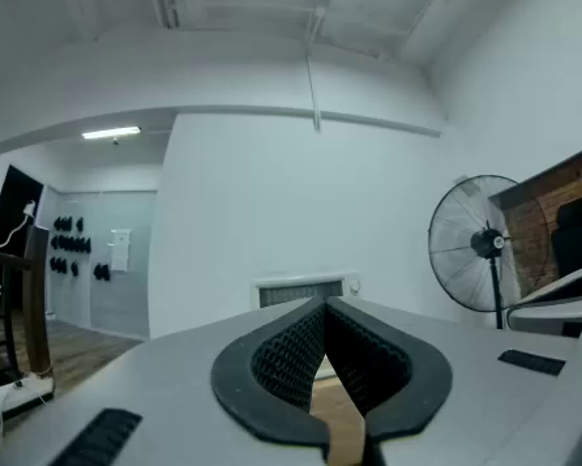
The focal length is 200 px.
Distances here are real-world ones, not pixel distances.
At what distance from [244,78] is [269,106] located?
35.4 centimetres

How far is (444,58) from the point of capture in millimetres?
1100

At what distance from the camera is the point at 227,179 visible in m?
1.110

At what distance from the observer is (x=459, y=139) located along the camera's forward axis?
1.212 meters

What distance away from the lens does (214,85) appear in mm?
1162

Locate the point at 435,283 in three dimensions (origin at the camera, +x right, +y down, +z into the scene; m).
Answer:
(0.974, 0.387, 1.150)

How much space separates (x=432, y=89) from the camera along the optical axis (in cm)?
135.5

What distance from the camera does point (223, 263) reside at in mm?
1035

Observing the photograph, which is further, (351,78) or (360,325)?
(351,78)

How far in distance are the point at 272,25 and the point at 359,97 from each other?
1.133 metres

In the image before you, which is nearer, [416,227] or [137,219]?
[416,227]

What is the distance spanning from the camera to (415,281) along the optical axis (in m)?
1.138

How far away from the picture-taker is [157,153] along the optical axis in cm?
185.8

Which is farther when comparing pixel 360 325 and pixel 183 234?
pixel 183 234

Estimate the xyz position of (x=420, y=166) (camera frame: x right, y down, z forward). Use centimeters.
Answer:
(103.7, -51.3, 130.7)

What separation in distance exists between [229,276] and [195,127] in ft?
3.164

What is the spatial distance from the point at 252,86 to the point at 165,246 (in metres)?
1.202
